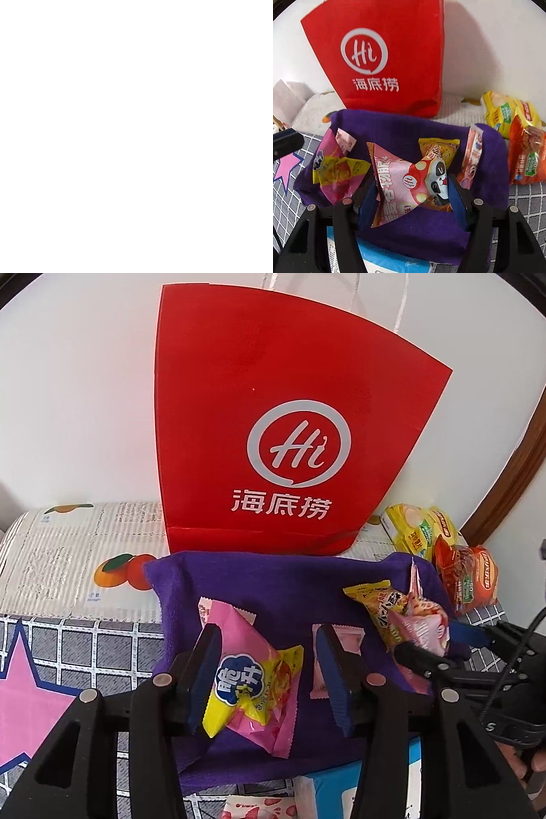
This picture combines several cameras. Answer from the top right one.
**what is distance between the slim pink sachet at (473, 151) and the panda at (410, 181)
A rough figure will do.**
Approximately 0.12 meters.

**Determine whether the yellow crisp bag at (507, 111) is positioned farther from the camera than the spot at (321, 100). Reply YES or NO.**
NO.

**camera to the panda at (410, 181) distance pls
A rough figure will do.**
Approximately 0.09 meters.

**Find the depth of the slim pink sachet at (473, 151). A rough figure will do.**
Approximately 0.17 meters.

**Order the spot at (510, 199) and the spot at (393, 177) by distance to the camera: which is closest?**
The spot at (393, 177).

